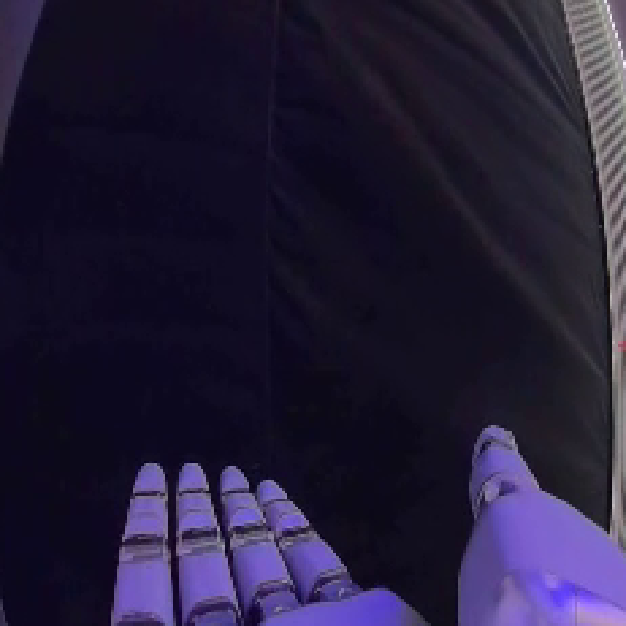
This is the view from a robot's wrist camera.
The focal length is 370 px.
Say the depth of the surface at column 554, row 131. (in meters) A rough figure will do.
1.16 meters

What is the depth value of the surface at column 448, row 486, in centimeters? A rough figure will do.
72 centimeters

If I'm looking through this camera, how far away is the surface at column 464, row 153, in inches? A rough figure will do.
36 inches

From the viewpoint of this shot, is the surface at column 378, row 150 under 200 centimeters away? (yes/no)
Yes

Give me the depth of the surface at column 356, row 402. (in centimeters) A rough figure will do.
67 centimeters

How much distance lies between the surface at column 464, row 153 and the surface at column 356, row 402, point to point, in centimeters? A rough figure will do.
64 centimeters

